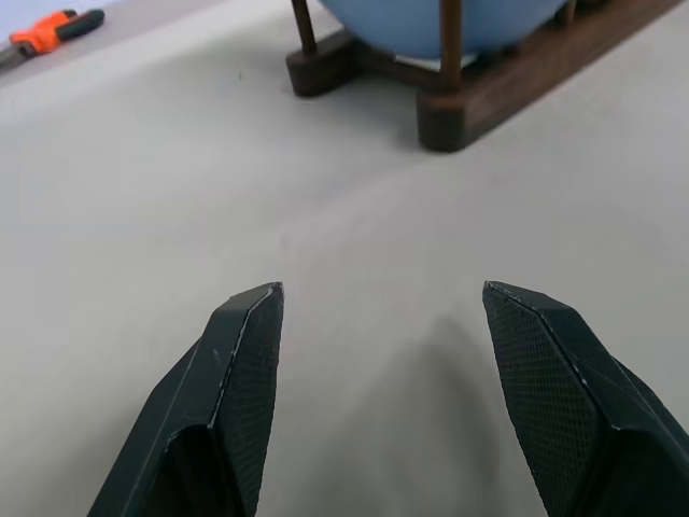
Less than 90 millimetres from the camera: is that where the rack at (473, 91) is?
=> no
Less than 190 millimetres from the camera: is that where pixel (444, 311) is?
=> yes
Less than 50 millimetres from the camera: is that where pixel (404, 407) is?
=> no
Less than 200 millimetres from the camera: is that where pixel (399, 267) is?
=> yes
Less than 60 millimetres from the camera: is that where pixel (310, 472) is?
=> no
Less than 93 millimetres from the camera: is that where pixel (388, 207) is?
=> no
